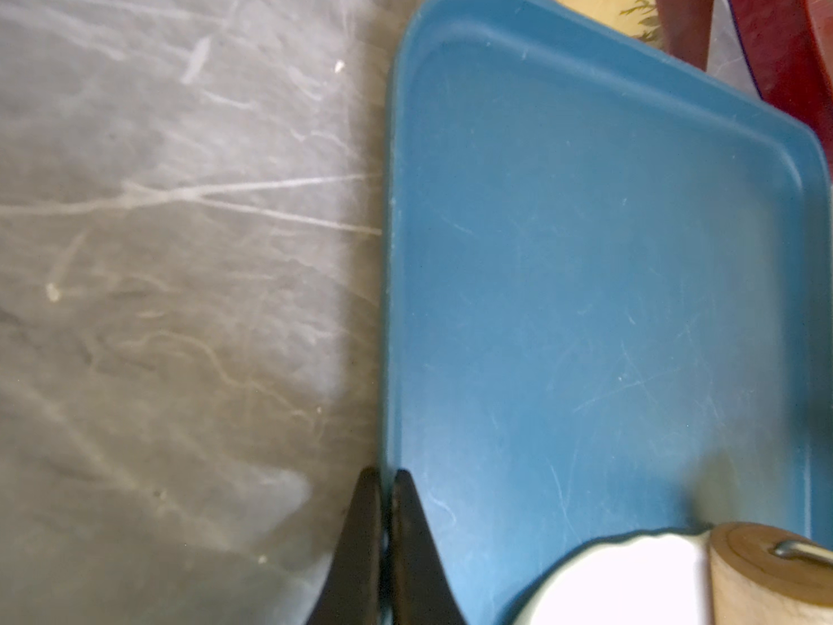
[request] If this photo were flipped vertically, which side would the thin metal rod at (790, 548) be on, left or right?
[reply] right
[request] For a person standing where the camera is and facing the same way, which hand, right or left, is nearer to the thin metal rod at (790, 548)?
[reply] right
